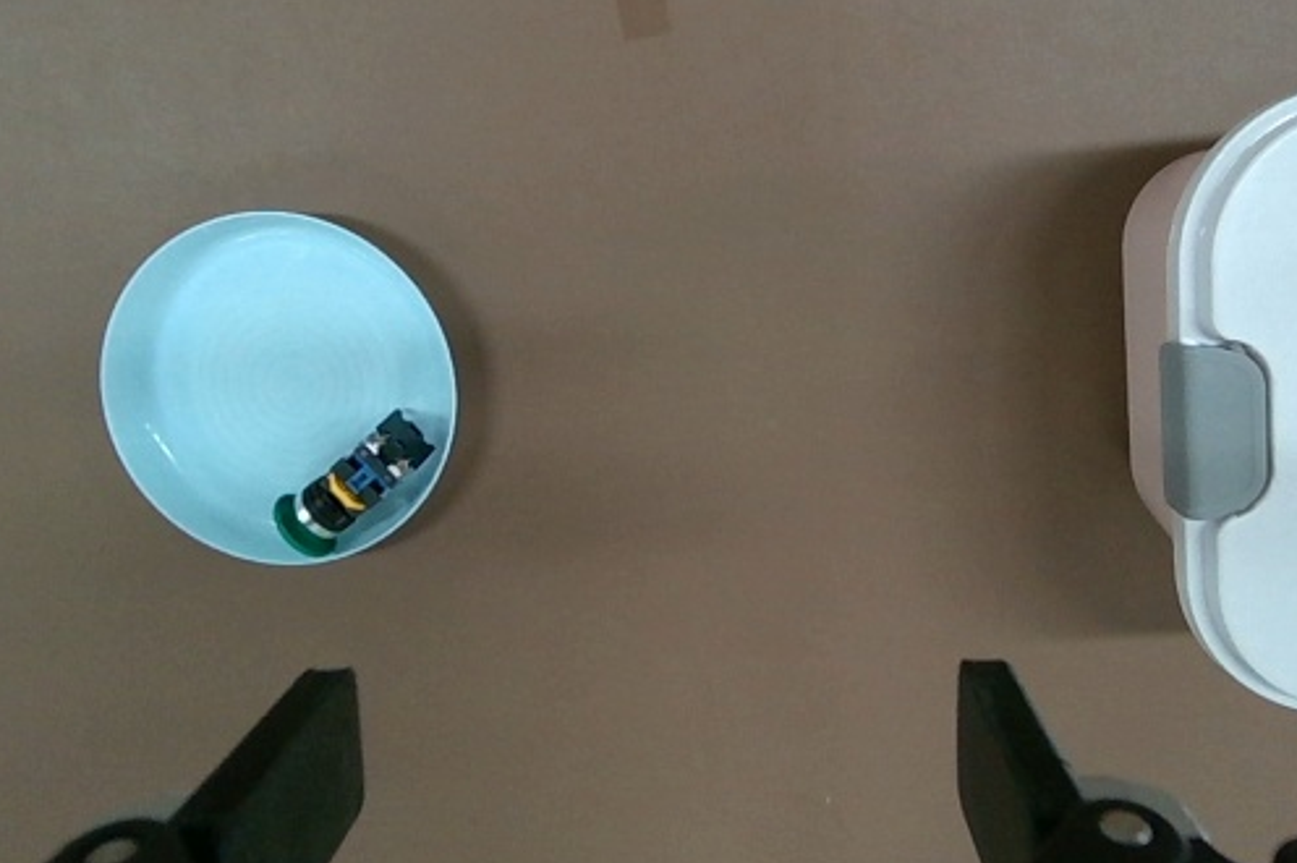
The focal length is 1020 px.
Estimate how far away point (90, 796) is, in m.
0.570
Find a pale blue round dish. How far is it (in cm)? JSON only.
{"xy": [265, 338], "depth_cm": 53.1}
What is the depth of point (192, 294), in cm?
52.9
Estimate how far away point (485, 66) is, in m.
0.510
